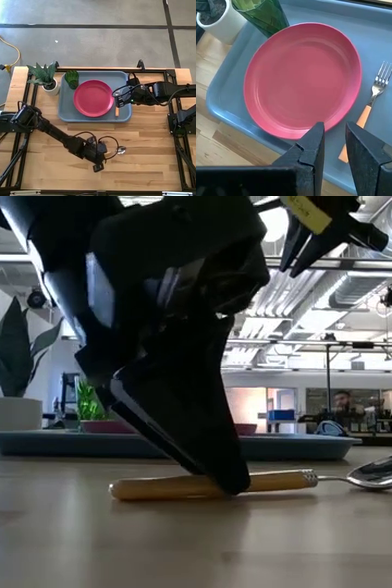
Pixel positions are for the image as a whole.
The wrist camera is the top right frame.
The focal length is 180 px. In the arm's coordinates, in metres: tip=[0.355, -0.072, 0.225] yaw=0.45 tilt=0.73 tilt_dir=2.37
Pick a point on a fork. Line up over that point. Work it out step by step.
Fork: pixel (373, 101)
Where the gripper would land: (364, 147)
Gap right in the image ≈ 0.025 m
Gap up in the image ≈ 0.084 m
Image right, in the arm's axes = (cos(yaw), sin(yaw)) = (cos(0.45), sin(0.45)) = (0.900, 0.435)
Image up, in the arm's axes = (-sin(yaw), cos(yaw)) = (-0.435, 0.900)
Move = gap right × image right + gap up × image up = 0.025 × (0.900, 0.435) + 0.084 × (-0.435, 0.900) = (-0.014, 0.086) m
Goal = tip + move = (0.355, -0.072) + (-0.014, 0.086) = (0.341, 0.014) m
Distance to move = √((-0.014)² + 0.086²) = 0.087 m
Lined up before the move (within 0.02 m)? 0.087 ≥ 0.02, so no
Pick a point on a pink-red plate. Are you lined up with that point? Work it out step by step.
Pink-red plate: pixel (302, 79)
Where the gripper would land: (364, 147)
Gap right in the image ≈ -0.118 m
Gap up in the image ≈ 0.145 m
Image right, in the arm's axes = (cos(yaw), sin(yaw)) = (cos(0.45), sin(0.45)) = (0.900, 0.435)
Image up, in the arm's axes = (-sin(yaw), cos(yaw)) = (-0.435, 0.900)
Move = gap right × image right + gap up × image up = -0.118 × (0.900, 0.435) + 0.145 × (-0.435, 0.900) = (-0.169, 0.079) m
Goal = tip + move = (0.355, -0.072) + (-0.169, 0.079) = (0.186, 0.007) m
Distance to move = √((-0.169)² + 0.079²) = 0.187 m
Lined up (within 0.02 m)? 0.187 ≥ 0.02, so no
